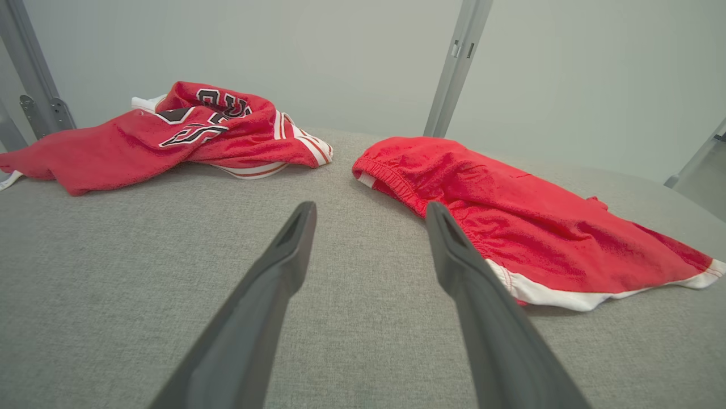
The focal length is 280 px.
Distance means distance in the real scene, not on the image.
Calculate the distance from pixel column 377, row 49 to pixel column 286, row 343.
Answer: 62.9 cm
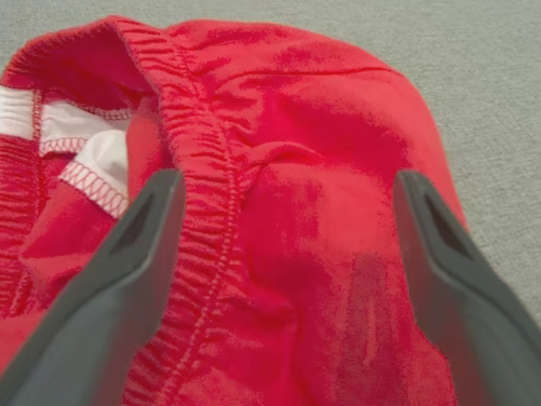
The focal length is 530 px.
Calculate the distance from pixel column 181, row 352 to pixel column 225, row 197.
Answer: 3.9 cm
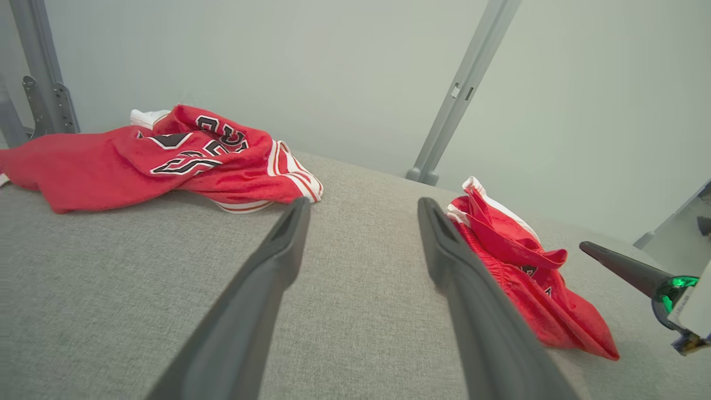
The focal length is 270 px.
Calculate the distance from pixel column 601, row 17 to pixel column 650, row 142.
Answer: 44.3 cm
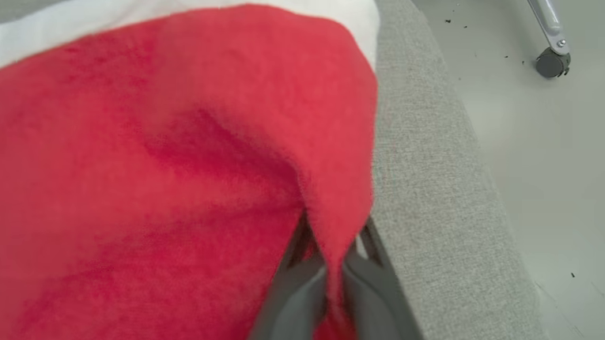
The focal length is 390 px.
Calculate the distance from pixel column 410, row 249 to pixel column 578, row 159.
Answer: 64.1 cm
